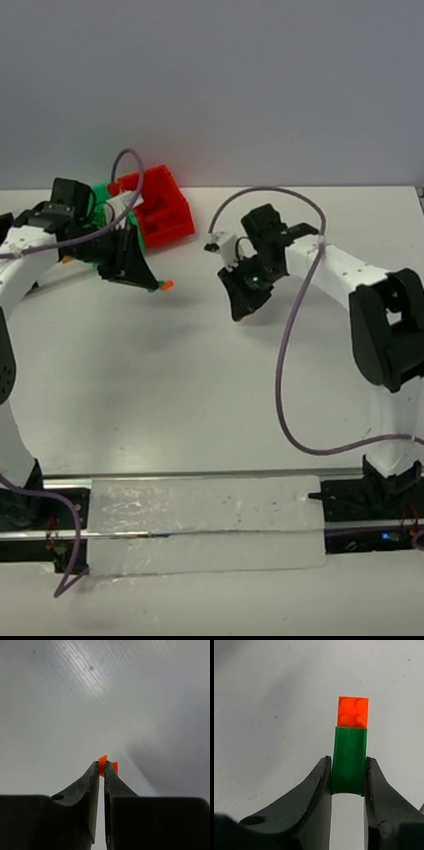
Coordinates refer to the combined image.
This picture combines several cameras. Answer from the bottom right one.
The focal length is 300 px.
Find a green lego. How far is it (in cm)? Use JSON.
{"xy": [348, 743], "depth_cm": 14.7}
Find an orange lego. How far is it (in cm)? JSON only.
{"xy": [353, 712], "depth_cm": 15.5}
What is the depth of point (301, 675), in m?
0.29
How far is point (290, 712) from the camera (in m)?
0.29
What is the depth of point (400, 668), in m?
0.38
